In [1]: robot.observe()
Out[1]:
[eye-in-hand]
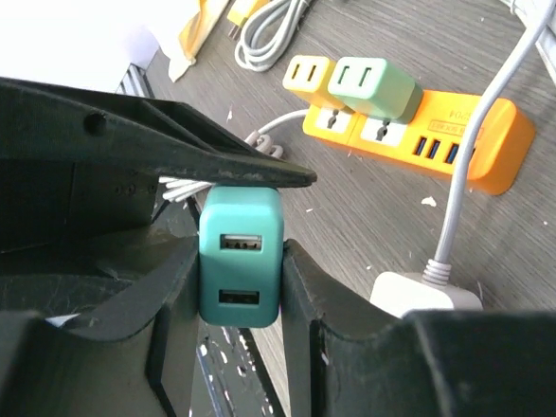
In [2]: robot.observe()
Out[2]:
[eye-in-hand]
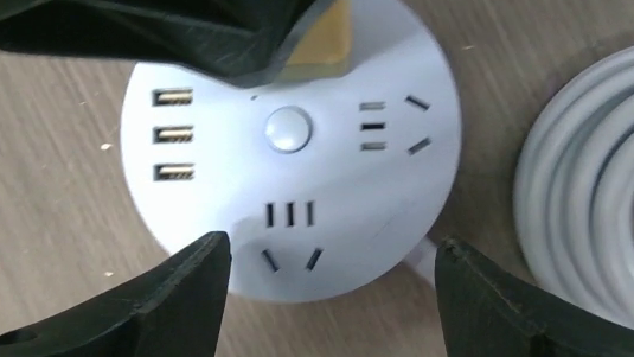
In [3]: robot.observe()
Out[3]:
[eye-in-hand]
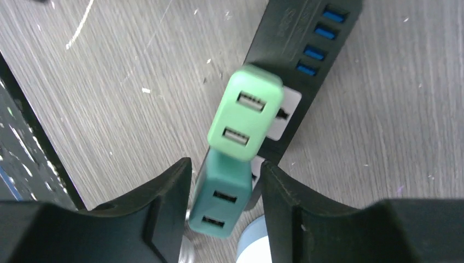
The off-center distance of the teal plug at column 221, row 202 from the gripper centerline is 0.1 centimetres to the left.
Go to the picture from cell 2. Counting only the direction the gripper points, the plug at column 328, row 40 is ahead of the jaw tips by 3.7 centimetres.
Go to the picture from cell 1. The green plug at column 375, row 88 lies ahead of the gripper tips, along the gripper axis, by 11.7 centimetres.
